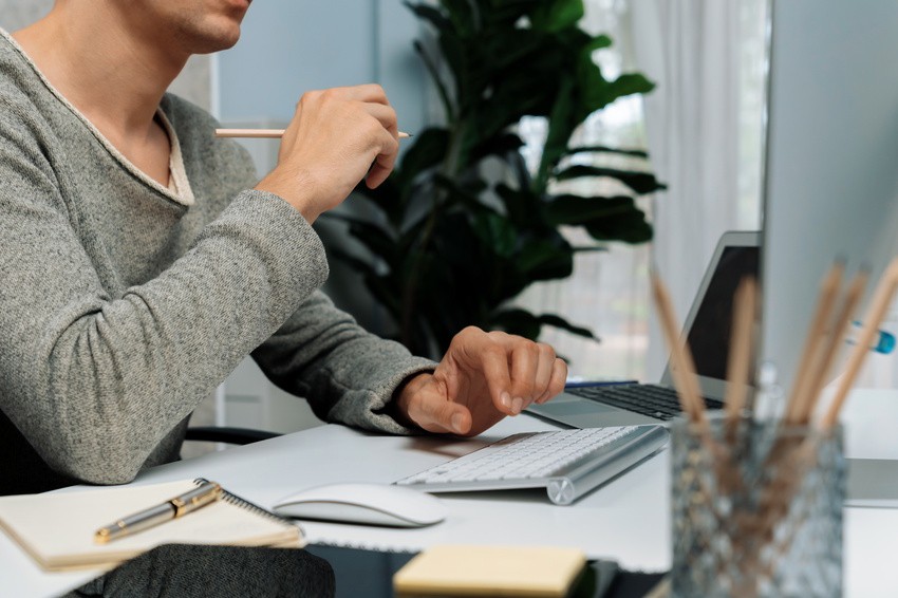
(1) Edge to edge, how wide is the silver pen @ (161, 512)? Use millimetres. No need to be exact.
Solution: 12 mm.
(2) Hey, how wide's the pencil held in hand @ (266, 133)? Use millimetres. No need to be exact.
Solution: 7 mm.
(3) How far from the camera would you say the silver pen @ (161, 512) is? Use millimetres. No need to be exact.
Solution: 957 mm.
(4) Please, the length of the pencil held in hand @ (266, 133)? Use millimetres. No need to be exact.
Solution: 169 mm.
